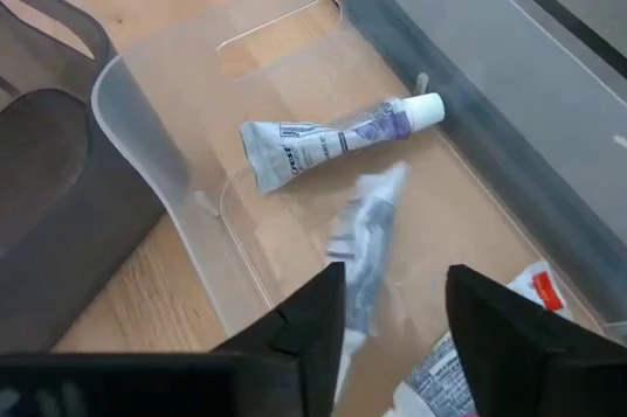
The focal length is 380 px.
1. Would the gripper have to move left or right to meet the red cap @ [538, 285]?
Right, as far as I can tell.
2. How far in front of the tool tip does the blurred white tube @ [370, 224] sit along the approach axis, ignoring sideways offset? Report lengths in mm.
60 mm or so.
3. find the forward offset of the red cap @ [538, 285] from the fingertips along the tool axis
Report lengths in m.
About 0.037 m, forward only.
